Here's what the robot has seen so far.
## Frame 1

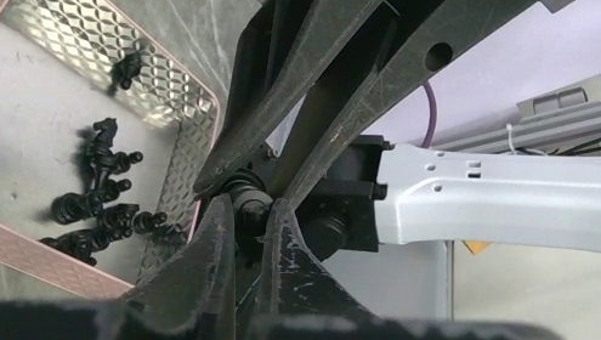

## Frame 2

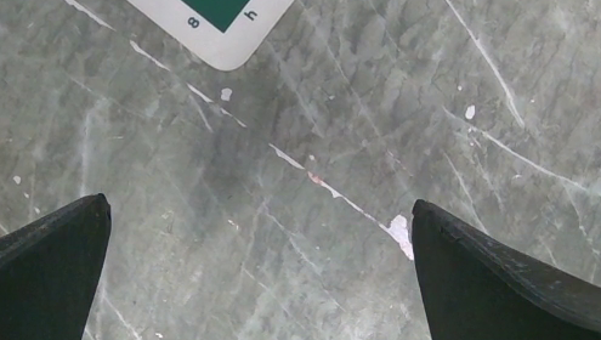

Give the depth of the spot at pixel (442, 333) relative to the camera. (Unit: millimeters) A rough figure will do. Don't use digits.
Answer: One hundred twenty-four millimetres
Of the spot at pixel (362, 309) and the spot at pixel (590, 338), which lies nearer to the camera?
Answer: The spot at pixel (590, 338)
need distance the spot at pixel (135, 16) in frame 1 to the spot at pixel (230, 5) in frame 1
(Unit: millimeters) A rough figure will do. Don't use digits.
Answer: One hundred forty-six millimetres
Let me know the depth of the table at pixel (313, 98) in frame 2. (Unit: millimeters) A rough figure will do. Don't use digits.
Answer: Three hundred three millimetres
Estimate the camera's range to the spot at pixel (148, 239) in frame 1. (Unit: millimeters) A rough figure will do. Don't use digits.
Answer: Three hundred eighty-six millimetres
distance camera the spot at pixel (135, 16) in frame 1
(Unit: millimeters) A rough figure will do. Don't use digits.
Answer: Four hundred thirty-four millimetres
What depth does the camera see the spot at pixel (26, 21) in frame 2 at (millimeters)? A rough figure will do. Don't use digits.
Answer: Two hundred eighty-nine millimetres
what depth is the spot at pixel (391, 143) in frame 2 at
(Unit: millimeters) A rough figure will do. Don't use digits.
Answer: Three hundred seven millimetres
